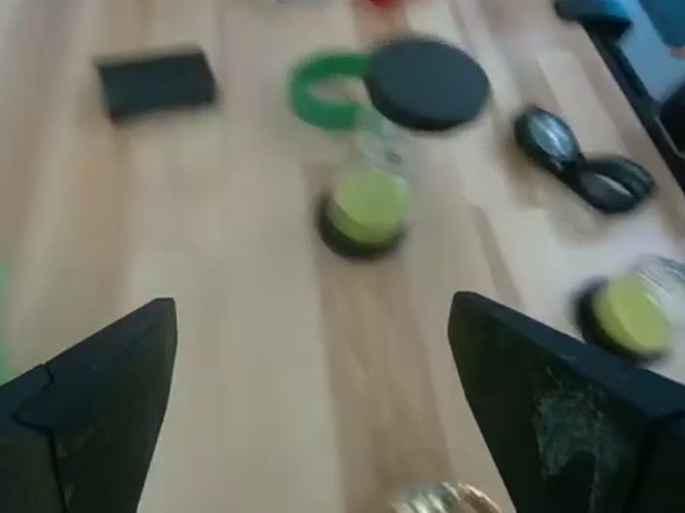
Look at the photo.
Q1. Would a 2 inches advance of the TCP along its approach vector fall short of the green-sand hourglass @ x=375, y=170? (yes/no)
A1. yes

Q2. Lateral offset, tool tip to the green-sand hourglass @ x=375, y=170 in inches?
A2. 1.4 to the right

